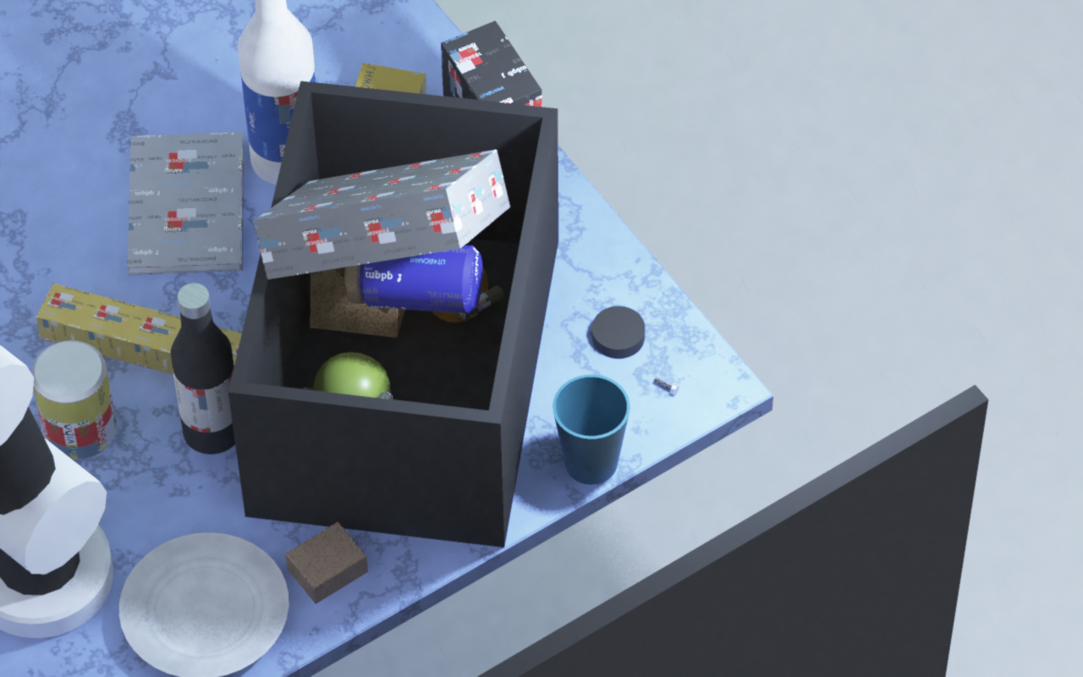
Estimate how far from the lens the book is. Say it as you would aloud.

Thirteen feet.

